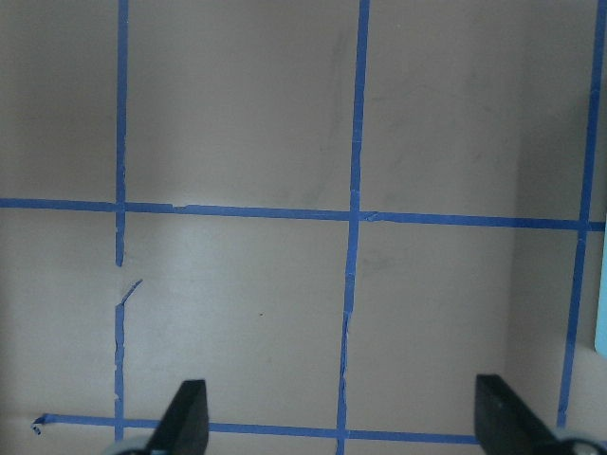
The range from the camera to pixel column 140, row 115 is forty-five centimetres.
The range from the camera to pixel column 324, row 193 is forty-six centimetres.
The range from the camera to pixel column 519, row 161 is forty-five centimetres.
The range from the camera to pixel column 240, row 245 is forty-six centimetres.
